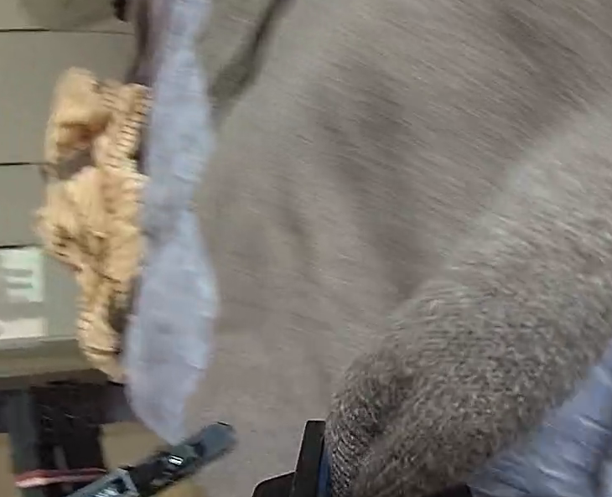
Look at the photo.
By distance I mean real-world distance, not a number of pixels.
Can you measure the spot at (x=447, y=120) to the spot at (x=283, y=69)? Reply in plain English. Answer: In the real scene, the spot at (x=447, y=120) and the spot at (x=283, y=69) are separated by 128 mm, point to point.
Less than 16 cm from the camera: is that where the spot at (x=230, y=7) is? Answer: No
